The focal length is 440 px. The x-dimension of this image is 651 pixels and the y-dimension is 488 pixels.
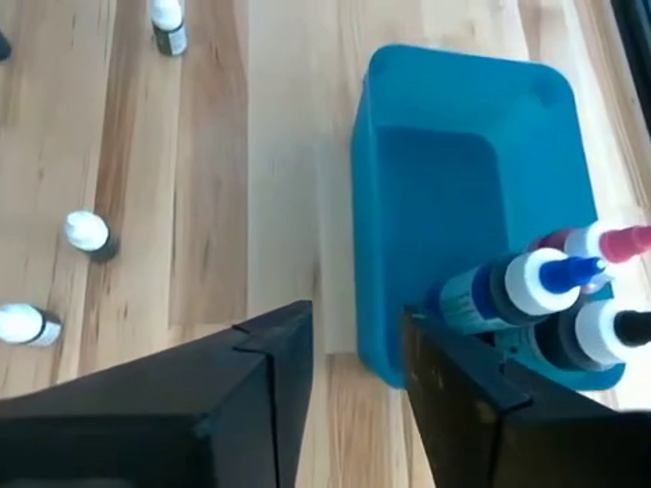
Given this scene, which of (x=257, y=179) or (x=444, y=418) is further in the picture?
(x=257, y=179)

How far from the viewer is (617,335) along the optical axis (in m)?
0.182

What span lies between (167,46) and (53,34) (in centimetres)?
7.2

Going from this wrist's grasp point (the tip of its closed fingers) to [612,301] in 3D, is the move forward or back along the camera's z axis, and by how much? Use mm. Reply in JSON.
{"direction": "forward", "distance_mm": 82}

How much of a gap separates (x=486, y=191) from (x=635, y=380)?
0.156 m

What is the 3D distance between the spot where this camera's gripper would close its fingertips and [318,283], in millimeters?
155

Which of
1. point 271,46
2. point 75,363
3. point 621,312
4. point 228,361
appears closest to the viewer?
point 228,361

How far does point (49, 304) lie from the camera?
232 millimetres

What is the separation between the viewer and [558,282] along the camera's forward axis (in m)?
0.177

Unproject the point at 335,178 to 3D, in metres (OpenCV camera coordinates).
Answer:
(0.007, -0.043, 0.287)

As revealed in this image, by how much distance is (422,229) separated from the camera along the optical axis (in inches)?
11.38

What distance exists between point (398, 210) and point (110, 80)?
201 millimetres

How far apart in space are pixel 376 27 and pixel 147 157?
194 mm

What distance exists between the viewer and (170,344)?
238 millimetres

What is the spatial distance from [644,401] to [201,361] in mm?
326

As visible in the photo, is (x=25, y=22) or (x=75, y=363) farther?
(x=25, y=22)

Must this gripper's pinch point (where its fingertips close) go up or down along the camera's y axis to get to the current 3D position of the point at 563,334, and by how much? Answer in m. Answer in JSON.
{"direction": "down", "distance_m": 0.022}

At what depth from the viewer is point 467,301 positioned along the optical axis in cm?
22.1

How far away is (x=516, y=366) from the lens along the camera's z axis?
0.072m

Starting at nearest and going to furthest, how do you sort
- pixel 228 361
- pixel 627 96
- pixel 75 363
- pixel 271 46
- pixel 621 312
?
pixel 228 361 → pixel 621 312 → pixel 75 363 → pixel 271 46 → pixel 627 96

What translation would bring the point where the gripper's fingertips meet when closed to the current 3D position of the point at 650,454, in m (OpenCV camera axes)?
(0.018, -0.001, -0.073)

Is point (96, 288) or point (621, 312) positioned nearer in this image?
point (621, 312)

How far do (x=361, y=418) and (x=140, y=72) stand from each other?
253mm

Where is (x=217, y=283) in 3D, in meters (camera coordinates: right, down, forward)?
(-0.062, 0.023, 0.252)

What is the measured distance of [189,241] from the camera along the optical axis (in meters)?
0.256

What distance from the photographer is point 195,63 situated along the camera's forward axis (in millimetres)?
291

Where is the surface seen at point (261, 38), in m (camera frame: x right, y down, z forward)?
(-0.045, -0.144, 0.307)
